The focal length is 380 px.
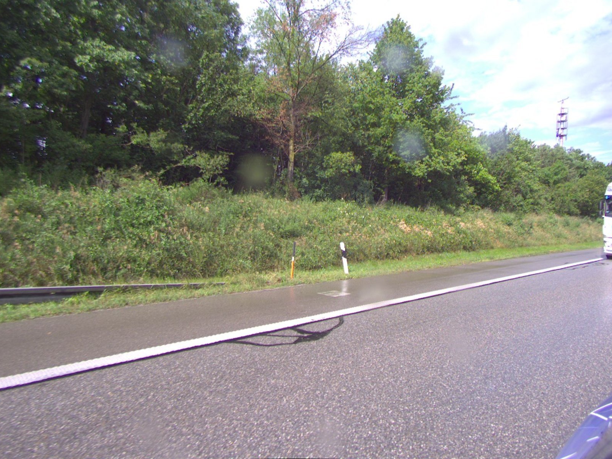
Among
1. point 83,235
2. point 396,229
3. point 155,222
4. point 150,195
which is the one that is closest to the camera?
point 83,235

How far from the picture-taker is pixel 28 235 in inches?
354

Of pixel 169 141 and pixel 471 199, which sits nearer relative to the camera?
pixel 169 141

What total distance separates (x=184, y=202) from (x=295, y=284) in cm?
633

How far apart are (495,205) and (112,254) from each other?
36.4 meters

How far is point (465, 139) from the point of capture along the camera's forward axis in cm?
3543

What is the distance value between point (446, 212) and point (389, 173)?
4.94 m

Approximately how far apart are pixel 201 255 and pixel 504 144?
44654 mm

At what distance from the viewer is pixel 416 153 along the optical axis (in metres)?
28.3

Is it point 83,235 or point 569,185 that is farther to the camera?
point 569,185

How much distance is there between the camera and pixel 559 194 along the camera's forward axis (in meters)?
55.1

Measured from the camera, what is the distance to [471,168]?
113 ft

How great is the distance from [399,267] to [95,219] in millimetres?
10057

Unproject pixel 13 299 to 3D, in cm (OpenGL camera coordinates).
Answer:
(-496, -114, -634)

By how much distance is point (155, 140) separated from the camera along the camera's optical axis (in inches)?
563

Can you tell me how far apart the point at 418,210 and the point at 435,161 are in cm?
368

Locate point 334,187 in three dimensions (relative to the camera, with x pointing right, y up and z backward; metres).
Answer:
(1.70, 2.43, -23.06)

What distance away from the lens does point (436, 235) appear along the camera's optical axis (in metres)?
20.7

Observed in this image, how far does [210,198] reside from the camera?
14349mm

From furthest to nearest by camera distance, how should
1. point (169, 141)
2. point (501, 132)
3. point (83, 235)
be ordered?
point (501, 132) → point (169, 141) → point (83, 235)

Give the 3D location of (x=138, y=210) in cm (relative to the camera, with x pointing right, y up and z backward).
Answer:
(-515, 54, -1152)

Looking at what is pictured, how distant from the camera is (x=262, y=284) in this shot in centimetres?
941

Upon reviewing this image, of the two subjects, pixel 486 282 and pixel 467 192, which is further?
pixel 467 192
